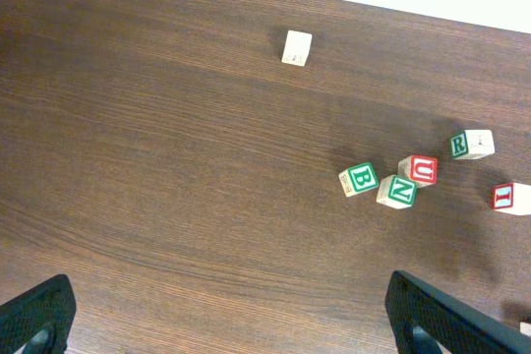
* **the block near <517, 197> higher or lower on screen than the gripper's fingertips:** Higher
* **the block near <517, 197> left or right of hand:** Right
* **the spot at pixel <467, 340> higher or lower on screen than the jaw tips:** Lower
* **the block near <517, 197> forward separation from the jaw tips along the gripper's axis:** 0.246 m
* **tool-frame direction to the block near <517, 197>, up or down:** Down
